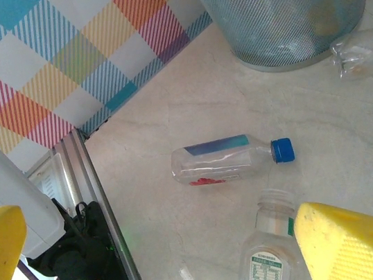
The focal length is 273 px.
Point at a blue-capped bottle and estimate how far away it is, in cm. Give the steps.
Pixel: (227, 157)
Edge pixels: (172, 171), (292, 145)
Apparent size = √((292 - 172)² + (171 - 145)²) = 123 px
True size ≈ 16.2 cm
Distance = focal length × true size / apparent size = 273 × 16.2 / 123 = 36.0 cm
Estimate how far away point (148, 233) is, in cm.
42.5
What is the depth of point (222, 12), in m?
0.369
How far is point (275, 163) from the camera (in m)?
0.374
